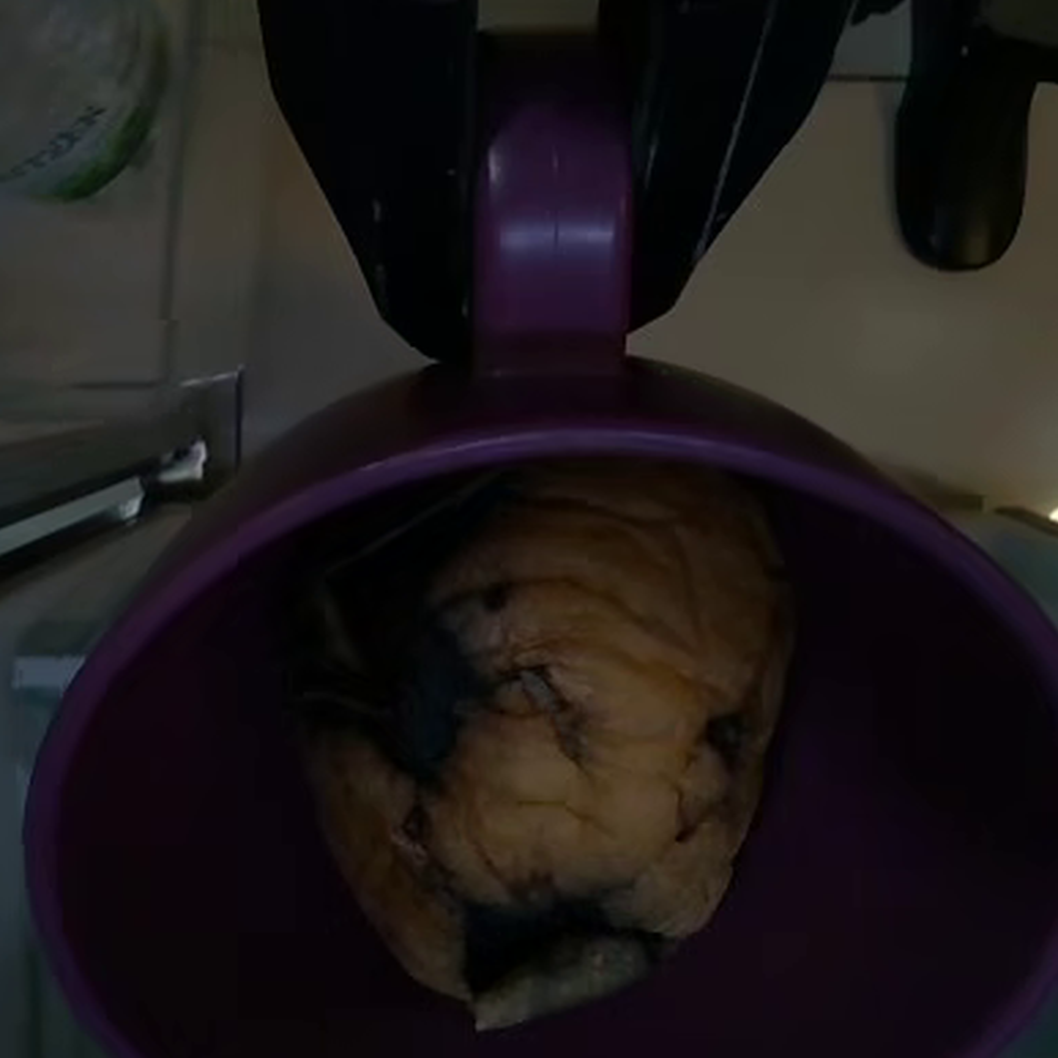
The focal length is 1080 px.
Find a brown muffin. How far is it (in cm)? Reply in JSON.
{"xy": [542, 682], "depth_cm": 10.4}
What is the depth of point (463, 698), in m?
0.109
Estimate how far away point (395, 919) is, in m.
0.118
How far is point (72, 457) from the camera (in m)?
0.495
